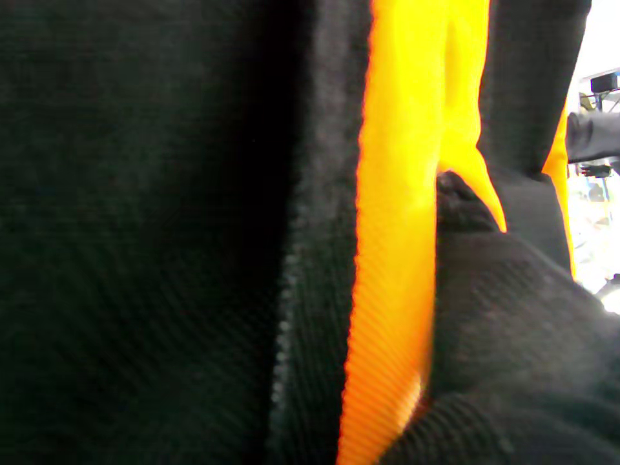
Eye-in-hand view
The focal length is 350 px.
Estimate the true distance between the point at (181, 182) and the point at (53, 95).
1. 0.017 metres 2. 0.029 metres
2
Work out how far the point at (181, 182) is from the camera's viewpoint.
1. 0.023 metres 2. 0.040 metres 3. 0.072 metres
3
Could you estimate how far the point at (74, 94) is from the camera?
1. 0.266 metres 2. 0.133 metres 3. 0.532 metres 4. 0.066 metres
4
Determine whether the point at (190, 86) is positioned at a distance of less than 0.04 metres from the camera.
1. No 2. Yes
1
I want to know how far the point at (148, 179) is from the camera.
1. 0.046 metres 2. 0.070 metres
2
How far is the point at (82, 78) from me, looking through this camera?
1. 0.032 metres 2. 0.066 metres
2
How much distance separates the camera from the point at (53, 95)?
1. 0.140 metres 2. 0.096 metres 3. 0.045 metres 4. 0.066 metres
4
